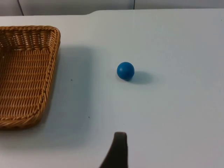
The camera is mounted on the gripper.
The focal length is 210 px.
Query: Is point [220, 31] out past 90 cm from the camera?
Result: nope
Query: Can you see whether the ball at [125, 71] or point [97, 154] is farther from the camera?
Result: ball at [125, 71]
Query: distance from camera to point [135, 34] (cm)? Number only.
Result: 65.0
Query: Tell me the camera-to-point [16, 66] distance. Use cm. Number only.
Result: 54.6
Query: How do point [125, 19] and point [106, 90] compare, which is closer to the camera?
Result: point [106, 90]
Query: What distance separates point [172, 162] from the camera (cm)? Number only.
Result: 39.1
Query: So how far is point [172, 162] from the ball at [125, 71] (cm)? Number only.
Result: 22.0
